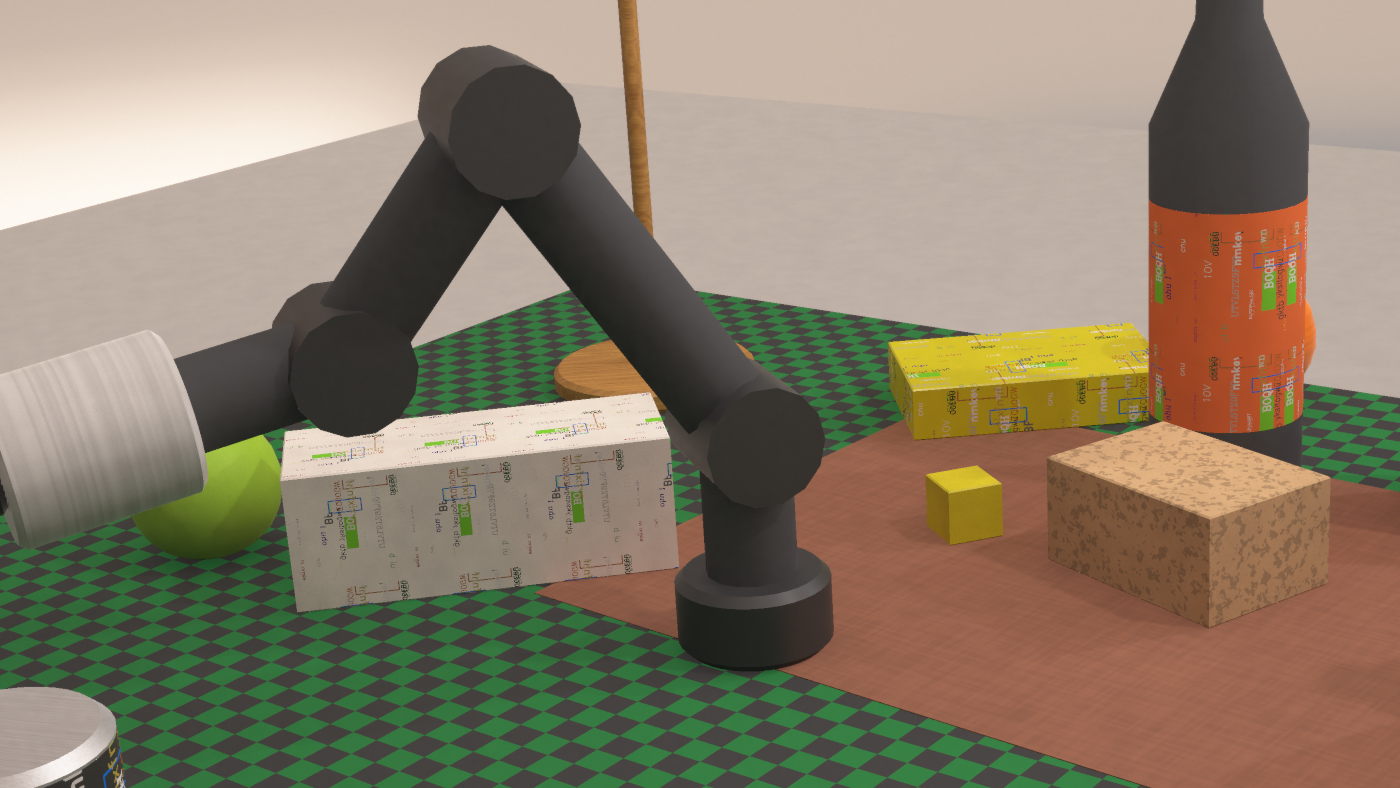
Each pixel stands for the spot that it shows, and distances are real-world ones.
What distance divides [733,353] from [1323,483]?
27.6 cm

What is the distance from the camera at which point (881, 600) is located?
3.318 feet

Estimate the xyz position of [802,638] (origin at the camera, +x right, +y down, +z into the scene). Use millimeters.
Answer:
(44, 105, 946)

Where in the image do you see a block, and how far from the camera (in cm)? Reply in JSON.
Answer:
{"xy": [964, 505], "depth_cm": 106.4}

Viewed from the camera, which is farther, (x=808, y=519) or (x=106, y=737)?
(x=808, y=519)

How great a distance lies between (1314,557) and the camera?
3.238 ft

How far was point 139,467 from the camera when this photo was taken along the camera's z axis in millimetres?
857

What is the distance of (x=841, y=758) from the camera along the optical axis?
869 millimetres

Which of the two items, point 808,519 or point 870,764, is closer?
point 870,764

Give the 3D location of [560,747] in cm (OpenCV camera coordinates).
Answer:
(-5.7, 14.4, 89.3)

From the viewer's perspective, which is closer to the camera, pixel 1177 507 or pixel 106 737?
pixel 106 737

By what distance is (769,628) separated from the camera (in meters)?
0.94

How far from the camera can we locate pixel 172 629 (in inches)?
40.67

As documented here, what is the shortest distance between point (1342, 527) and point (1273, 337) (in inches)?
3.82

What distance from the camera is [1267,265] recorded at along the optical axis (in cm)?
105.2

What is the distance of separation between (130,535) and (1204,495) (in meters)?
0.55

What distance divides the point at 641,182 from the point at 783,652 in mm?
435

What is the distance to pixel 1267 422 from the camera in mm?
1078
